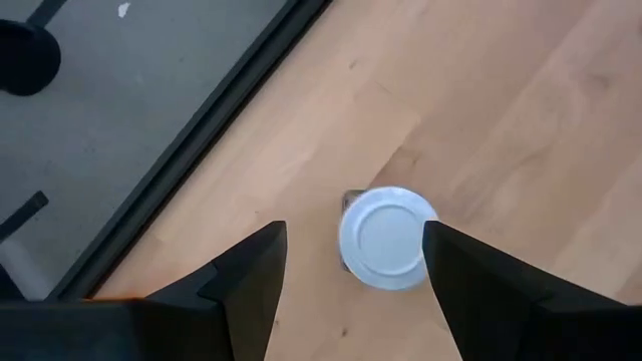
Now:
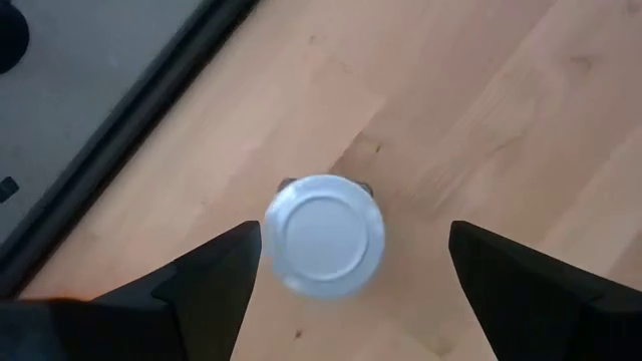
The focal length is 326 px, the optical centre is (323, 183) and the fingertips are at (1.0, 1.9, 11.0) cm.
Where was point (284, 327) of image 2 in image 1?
[331, 325]
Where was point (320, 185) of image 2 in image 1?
[387, 195]
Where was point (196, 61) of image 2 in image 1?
[251, 87]
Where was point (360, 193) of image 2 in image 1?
[421, 201]
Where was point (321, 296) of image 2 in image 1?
[388, 288]
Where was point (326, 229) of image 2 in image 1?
[393, 232]
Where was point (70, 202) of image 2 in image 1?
[143, 210]
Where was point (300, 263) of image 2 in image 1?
[372, 260]
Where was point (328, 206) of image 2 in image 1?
[395, 213]
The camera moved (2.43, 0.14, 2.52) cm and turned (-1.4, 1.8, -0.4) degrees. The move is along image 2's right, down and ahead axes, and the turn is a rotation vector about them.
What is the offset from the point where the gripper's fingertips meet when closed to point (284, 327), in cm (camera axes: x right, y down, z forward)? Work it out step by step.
Same point in image 1: (331, 325)
Lens distortion: small
Without the rotation = (331, 325) rotated by (1.4, -1.8, 0.4) degrees = (320, 316)
Shift in x = 320 - 284 = 36 px
Pixels from centre = 320 - 323 = -3 px
Depth = (focal length * move right - pixels from centre * move ahead) / shift = (326 * 2.43 - (-3) * 2.52) / 36 = (792.18 - (-7.56)) / 36 = 799.74 / 36 = 22.2 cm
Right of the camera = (x - centre x) * depth / focal length = (284 - 323) * 22.2 / 326 = -2.7 cm
Down from the camera = (y - centre y) * depth / focal length = (327 - 183) * 22.2 / 326 = 9.8 cm
From the fingertips = (right, down, depth) - fingertips = (-2.7, 9.8, 22.2) - (1.0, 1.9, 11.0) = (-3.7, 7.9, 11.2) cm
Between the fingers? no
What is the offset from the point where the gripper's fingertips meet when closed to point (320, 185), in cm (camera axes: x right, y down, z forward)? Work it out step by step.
Same point in image 1: (387, 195)
Lens distortion: small
Without the rotation = (387, 195) rotated by (1.4, -1.8, 0.4) degrees = (376, 187)
Shift in x = 376 - 320 = 56 px
Pixels from centre = 376 - 323 = 53 px
Depth = (focal length * move right - pixels from centre * move ahead) / shift = (326 * 2.43 - 53 * 2.52) / 56 = (792.18 - 133.56) / 56 = 658.62 / 56 = 11.8 cm
Right of the camera = (x - centre x) * depth / focal length = (320 - 323) * 11.8 / 326 = -0.1 cm
Down from the camera = (y - centre y) * depth / focal length = (185 - 183) * 11.8 / 326 = 0.1 cm
From the fingertips = (right, down, depth) - fingertips = (-0.1, 0.1, 11.8) - (1.0, 1.9, 11.0) = (-1.1, -1.8, 0.8) cm
Between the fingers? maybe
